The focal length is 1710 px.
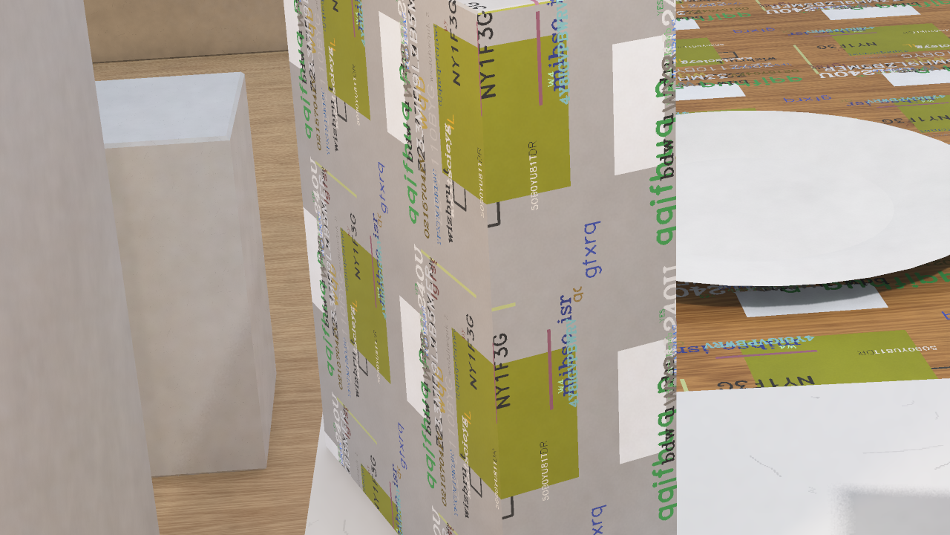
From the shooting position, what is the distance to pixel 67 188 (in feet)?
4.743

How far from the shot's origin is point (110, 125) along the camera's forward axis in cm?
183.4

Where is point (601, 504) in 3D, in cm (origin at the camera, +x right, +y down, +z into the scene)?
(4.2, 7.8, 56.5)

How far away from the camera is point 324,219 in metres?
0.655

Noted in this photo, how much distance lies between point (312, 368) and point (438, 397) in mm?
1608

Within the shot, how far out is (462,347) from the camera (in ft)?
1.801

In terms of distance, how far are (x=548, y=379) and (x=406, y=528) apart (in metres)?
0.132

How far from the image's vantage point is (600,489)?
56.3cm

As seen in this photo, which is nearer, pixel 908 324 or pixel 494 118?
pixel 494 118

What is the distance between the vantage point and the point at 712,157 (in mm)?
1014

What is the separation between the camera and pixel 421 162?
54.7 cm

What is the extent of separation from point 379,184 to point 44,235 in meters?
0.814

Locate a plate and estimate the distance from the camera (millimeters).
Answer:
(805, 198), 948 millimeters

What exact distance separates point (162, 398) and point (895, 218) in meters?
1.149

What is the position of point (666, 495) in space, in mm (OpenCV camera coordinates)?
(64, 77, 576)

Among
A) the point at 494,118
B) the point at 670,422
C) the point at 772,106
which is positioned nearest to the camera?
the point at 494,118

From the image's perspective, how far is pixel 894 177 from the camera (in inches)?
37.86

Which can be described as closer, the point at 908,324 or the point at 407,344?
the point at 407,344
